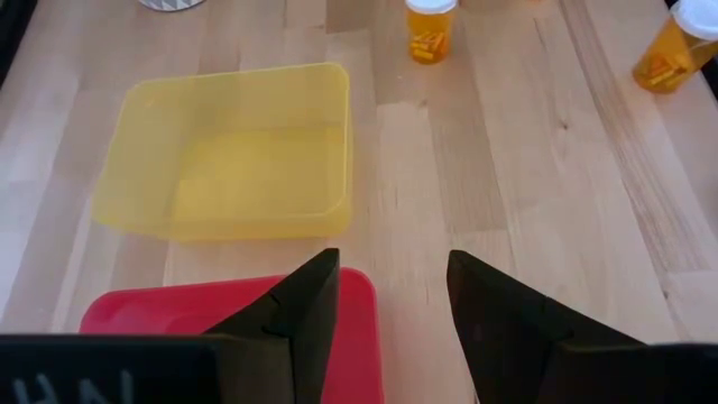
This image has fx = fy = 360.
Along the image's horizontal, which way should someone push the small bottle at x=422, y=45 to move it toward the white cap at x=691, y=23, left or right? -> Right.
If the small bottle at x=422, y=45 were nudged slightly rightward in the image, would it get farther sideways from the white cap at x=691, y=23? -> No.
